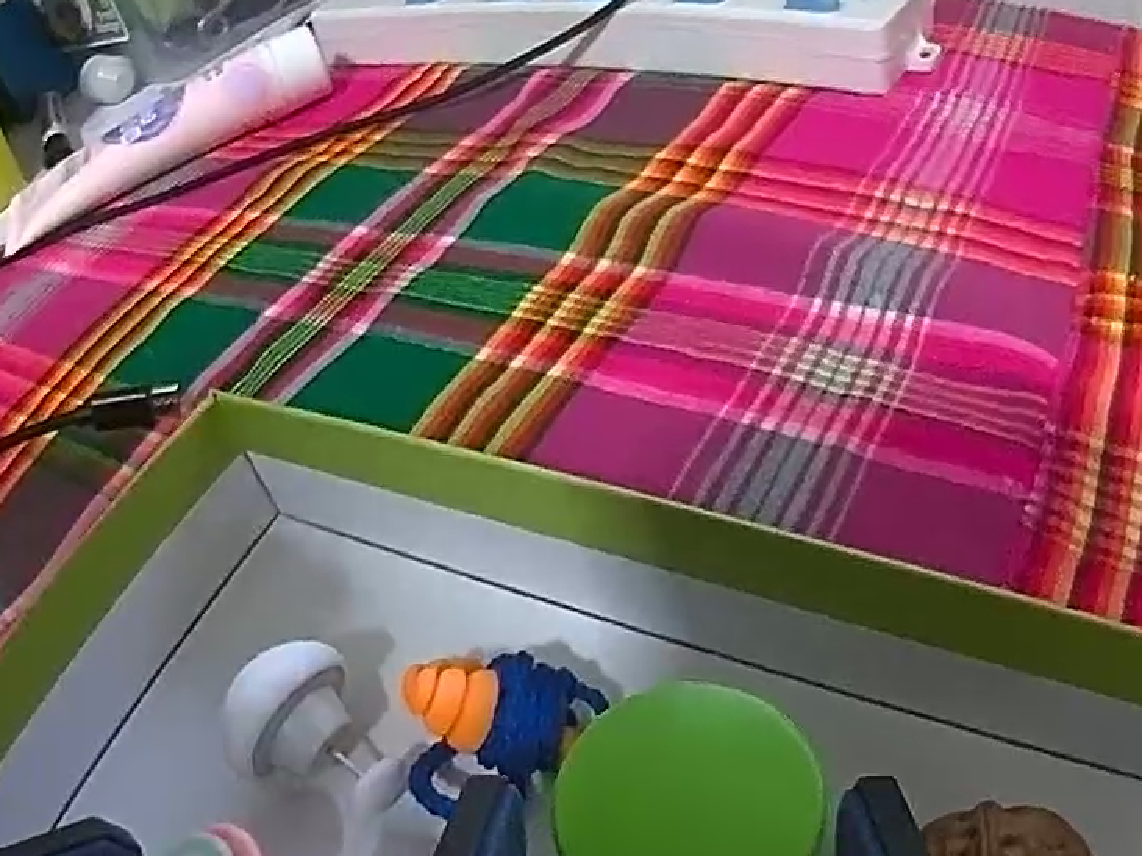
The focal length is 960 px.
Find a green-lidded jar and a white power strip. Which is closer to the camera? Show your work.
Green-lidded jar: at (691, 820), depth ~ 11.1 cm
White power strip: at (649, 8), depth ~ 29.4 cm
Depths: 11.1 < 29.4
Answer: green-lidded jar
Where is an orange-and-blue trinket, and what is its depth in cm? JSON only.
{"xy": [492, 711], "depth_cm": 13.7}
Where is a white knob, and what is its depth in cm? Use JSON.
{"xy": [281, 711], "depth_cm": 13.8}
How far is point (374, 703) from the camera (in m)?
0.160
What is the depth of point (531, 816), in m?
0.145
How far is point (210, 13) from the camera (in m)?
0.404
